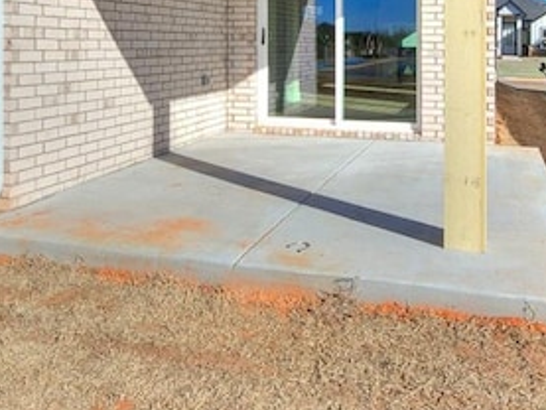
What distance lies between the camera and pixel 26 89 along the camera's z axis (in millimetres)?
5054

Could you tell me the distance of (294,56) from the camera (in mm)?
8930

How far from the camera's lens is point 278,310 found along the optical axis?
3716 mm

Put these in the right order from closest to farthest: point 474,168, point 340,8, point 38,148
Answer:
point 474,168
point 38,148
point 340,8

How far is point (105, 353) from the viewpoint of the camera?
3.24m

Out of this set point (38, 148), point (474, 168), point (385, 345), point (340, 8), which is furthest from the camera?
point (340, 8)

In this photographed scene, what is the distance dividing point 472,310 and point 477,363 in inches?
16.1

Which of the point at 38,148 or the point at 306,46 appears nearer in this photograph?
the point at 38,148

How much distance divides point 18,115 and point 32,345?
2235 mm

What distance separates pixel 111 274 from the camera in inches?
162

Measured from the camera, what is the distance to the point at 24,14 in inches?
195

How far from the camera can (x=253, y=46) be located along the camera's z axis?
8.81m

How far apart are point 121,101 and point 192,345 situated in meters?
3.67

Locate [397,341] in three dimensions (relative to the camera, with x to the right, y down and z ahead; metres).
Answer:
(0.54, 0.59, 3.38)

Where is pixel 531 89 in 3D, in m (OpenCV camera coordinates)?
(8.88, -4.06, 25.89)

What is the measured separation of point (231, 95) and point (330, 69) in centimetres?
125

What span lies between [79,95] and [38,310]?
2.58 metres

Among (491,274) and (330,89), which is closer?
(491,274)

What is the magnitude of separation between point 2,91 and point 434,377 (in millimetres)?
3412

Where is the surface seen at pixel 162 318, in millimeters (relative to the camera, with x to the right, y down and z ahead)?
(-545, 547, 3607)

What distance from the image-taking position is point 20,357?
10.5ft

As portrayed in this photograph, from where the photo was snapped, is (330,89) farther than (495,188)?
Yes

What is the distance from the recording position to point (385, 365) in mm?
3178
